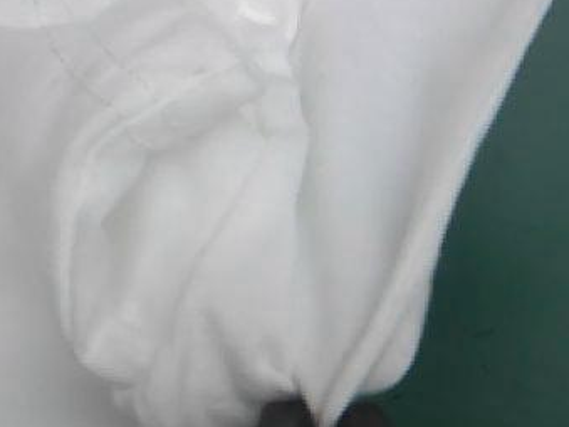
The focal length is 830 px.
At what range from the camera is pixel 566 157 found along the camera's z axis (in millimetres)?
229

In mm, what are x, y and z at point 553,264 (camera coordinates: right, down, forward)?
(76, 14, 232)

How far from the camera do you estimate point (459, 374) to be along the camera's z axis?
0.24 metres

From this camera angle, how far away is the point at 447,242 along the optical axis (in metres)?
0.23

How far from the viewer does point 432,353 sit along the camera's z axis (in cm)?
23.9

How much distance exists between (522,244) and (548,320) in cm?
2.3

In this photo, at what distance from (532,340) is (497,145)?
0.06 m

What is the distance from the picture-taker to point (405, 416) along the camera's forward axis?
24.2 centimetres

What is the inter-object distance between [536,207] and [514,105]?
2.9cm

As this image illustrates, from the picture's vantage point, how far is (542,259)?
0.761 ft

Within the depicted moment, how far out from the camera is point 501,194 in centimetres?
23.2

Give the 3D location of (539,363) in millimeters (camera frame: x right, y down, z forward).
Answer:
(73, 43, 235)

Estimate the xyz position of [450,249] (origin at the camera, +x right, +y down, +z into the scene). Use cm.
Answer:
(4.8, 1.0, 23.5)

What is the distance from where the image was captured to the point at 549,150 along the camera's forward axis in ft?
0.75

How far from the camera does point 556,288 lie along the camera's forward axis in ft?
0.76
